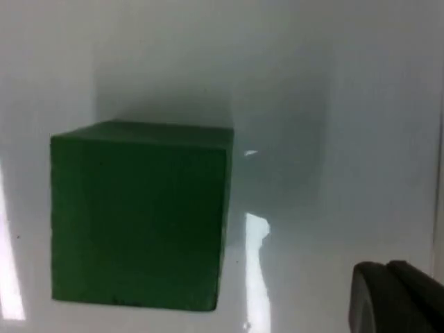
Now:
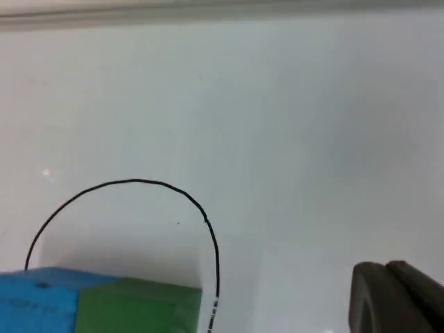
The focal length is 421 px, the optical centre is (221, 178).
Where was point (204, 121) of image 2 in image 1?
out of view
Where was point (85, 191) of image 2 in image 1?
out of view
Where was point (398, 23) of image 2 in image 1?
out of view
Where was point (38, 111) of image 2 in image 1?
out of view
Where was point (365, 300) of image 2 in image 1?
on the gripper
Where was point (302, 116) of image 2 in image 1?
out of view
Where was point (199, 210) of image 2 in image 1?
out of view
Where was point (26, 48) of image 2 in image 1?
out of view
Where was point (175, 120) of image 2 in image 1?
out of view
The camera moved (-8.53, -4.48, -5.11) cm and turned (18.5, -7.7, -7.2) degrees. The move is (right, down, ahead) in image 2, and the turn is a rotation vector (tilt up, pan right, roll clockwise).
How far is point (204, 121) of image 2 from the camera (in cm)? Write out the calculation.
Match in image 1: out of view, so can't triangulate
Depth ≈ 25.9 cm
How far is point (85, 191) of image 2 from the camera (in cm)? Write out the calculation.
Match in image 1: out of view, so can't triangulate
Depth ≈ 27.0 cm
